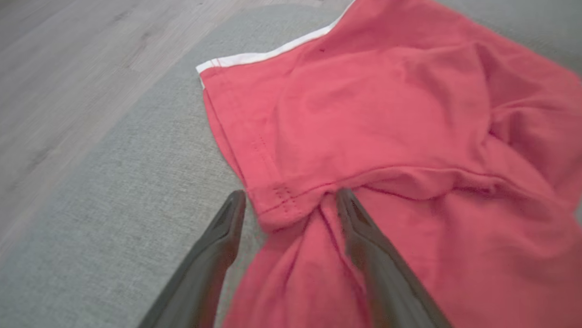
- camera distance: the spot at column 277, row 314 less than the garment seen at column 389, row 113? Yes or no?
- yes
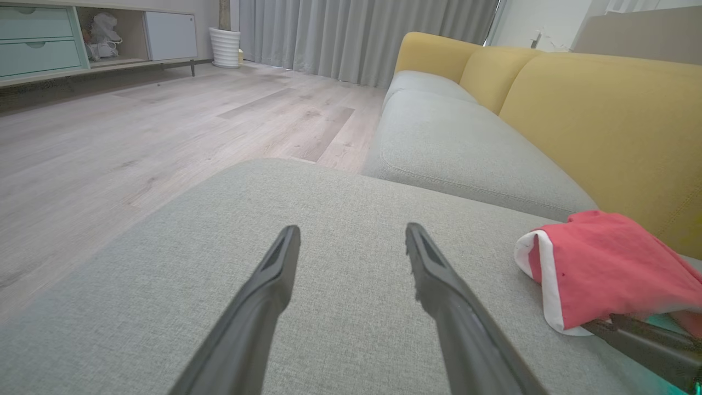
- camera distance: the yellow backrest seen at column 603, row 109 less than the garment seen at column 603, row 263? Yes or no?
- no
